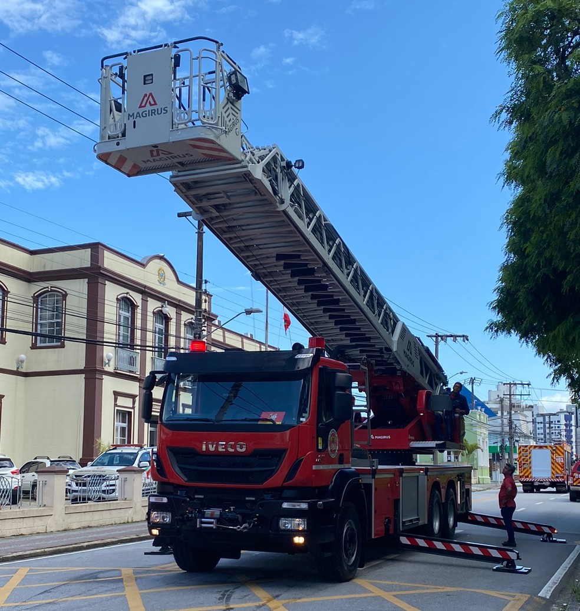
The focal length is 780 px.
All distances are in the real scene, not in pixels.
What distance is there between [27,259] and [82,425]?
7.19 m

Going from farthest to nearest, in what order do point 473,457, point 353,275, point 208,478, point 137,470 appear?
1. point 473,457
2. point 137,470
3. point 353,275
4. point 208,478

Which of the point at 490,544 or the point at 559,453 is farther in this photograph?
the point at 559,453

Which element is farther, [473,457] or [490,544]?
[473,457]

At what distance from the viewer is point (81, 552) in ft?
46.1

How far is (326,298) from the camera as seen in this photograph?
13492 millimetres

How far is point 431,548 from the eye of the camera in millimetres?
11453

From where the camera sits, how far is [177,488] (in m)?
9.77

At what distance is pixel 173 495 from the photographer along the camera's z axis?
31.8 ft

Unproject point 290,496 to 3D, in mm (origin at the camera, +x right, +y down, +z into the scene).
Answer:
(3, 2260, 9172)

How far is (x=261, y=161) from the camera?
405 inches

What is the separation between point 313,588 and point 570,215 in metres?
6.29

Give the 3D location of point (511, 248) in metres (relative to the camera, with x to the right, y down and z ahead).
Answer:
(3.79, -0.97, 13.30)

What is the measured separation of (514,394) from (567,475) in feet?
110

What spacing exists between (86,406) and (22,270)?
6078 mm

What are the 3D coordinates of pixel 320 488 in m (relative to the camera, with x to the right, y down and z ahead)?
(0.37, 2.24, 9.52)

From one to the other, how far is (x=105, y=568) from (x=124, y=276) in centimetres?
2235

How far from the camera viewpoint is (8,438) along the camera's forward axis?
31.0 metres

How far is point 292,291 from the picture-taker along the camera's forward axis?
13.4 metres

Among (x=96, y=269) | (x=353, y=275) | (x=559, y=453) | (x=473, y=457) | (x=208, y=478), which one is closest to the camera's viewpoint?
(x=208, y=478)

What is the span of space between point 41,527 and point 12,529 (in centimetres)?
80

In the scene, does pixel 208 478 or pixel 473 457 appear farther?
pixel 473 457

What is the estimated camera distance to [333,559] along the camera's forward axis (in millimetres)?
9617
